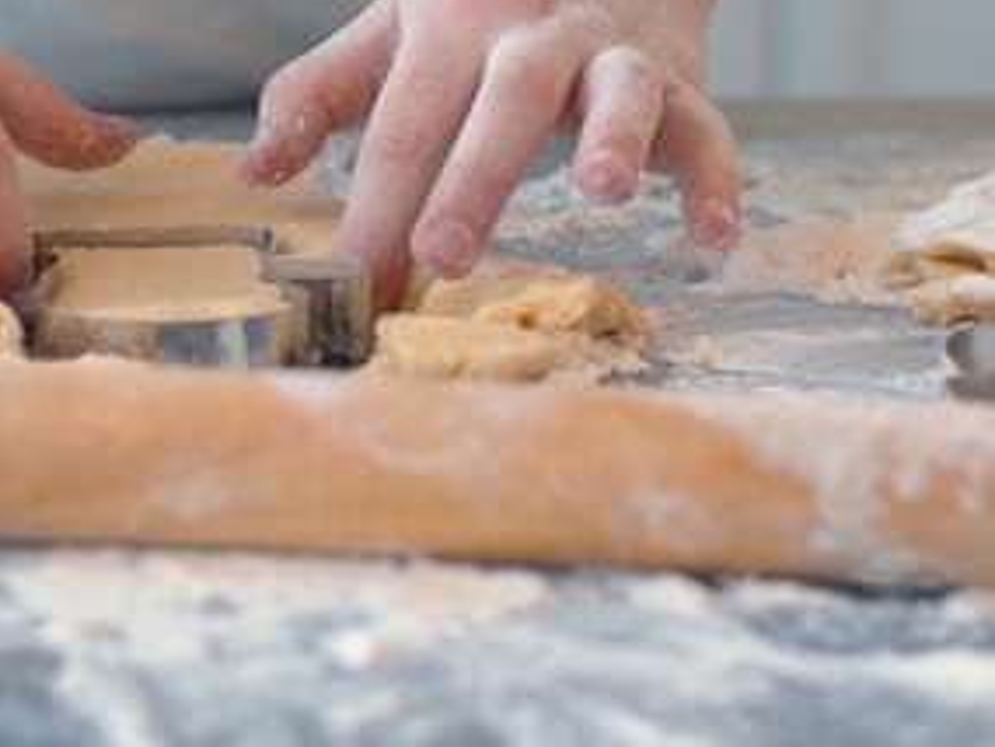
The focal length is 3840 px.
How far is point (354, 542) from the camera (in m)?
0.759
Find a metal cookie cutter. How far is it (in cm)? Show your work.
Position in the image: (214, 336)
Endpoints: (33, 294), (368, 315)
Size in pixels = sqrt((368 - 33)**2 + (315 - 294)**2) = 336 px
True size ~ 7.5 cm
Distance from the camera = focal length * true size / size in pixels = 3840 * 7.5 / 336 = 85.7 cm
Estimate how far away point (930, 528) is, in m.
0.748
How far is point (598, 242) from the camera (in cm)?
98.5
